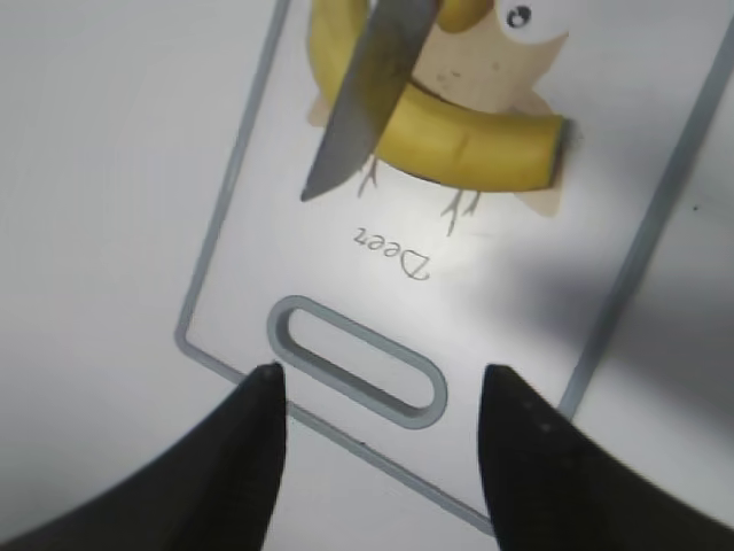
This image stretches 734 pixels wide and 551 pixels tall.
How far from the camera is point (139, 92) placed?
1.175 ft

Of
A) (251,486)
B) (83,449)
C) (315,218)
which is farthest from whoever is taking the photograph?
(83,449)

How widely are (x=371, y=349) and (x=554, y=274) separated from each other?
0.105 meters

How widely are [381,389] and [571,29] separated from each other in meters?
0.204

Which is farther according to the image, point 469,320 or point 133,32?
point 133,32

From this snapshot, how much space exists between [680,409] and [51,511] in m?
0.412

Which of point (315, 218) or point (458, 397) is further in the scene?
point (315, 218)

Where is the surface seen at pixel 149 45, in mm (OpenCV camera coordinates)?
(-135, -131, 353)

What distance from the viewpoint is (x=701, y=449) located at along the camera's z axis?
262 mm

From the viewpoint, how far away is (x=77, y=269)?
385mm

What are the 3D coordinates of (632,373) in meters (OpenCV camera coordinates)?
(0.126, 0.056, 0.270)

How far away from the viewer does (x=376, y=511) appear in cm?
31.9

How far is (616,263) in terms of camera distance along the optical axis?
26.6 cm

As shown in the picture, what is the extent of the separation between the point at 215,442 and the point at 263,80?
10.63 inches

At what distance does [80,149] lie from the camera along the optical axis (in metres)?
0.378

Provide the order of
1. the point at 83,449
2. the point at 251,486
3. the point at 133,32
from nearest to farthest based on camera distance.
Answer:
1. the point at 251,486
2. the point at 133,32
3. the point at 83,449

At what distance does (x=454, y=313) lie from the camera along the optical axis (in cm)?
29.2

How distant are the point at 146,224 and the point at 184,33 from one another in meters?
0.119

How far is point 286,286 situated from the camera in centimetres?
32.5

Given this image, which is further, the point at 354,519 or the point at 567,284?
the point at 354,519

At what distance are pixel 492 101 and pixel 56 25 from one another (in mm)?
297

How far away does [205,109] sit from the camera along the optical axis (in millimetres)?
341

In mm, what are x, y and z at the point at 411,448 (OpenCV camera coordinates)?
(24, 103, 304)
